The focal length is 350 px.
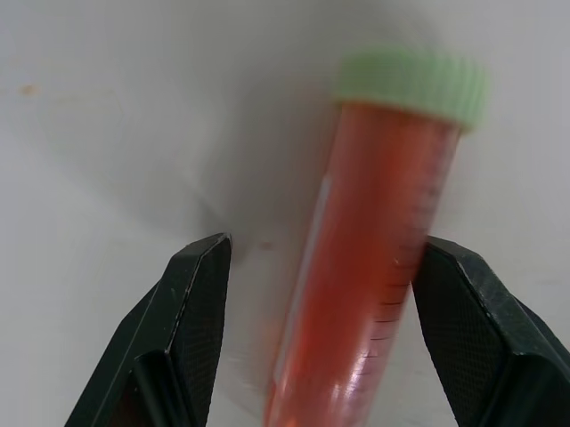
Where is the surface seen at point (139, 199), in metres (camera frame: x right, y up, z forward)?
(-0.043, 0.004, 0.103)

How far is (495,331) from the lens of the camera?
61mm

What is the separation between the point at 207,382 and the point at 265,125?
6.6cm

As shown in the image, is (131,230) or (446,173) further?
(131,230)

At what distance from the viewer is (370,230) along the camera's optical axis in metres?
0.080

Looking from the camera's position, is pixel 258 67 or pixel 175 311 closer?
pixel 175 311

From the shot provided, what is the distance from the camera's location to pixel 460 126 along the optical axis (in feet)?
0.264

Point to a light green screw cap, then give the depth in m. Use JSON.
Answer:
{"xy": [411, 81], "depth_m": 0.074}

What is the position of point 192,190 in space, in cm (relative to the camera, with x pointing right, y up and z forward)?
(-2.7, 0.7, 10.3)

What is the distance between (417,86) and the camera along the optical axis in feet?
0.241

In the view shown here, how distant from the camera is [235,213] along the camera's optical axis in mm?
103

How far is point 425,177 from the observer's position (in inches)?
3.08

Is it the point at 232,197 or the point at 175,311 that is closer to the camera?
the point at 175,311

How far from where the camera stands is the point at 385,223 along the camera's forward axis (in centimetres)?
7.9

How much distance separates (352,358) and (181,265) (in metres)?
0.050

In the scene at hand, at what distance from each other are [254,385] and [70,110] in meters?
0.100

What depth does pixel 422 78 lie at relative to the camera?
7.3cm

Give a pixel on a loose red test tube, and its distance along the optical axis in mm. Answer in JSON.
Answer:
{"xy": [365, 258], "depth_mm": 82}

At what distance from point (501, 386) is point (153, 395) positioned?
0.198ft
